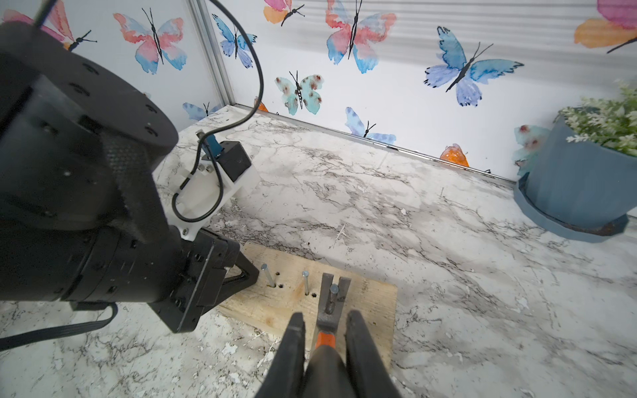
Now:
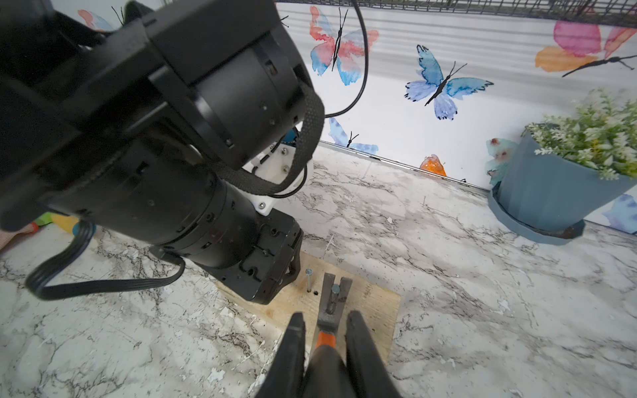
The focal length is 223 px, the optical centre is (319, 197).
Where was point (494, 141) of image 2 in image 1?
[523, 129]
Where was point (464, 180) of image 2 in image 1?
[488, 171]
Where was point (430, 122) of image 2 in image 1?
[451, 109]
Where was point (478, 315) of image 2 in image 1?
[492, 311]
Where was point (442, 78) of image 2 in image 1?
[465, 61]
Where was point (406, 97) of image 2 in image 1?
[426, 83]
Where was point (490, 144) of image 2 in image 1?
[519, 132]
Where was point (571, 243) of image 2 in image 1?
[609, 240]
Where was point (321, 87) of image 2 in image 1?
[337, 76]
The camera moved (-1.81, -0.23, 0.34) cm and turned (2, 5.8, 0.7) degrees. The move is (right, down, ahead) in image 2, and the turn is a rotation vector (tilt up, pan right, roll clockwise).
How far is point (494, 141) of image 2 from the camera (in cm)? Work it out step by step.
Same point in image 1: (523, 129)
Lens distortion: small
Without the rotation = (523, 129) rotated by (-2, -5.8, -0.7) degrees = (483, 140)
Disparity in x = 483 - 494 = -11 px
Pixels from centre = 483 - 319 = 164 px
Depth = (focal length * move right - pixels from centre * move ahead) / disparity = (223 * (-1.81) - 164 * 0.34) / (-11) = (-403.63 - 55.76) / (-11) = -459.39 / (-11) = 41.8 cm
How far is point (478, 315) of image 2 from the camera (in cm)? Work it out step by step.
Same point in image 1: (492, 311)
Lens distortion: small, but non-square pixels can throw off triangulation
Depth ≈ 27.9 cm
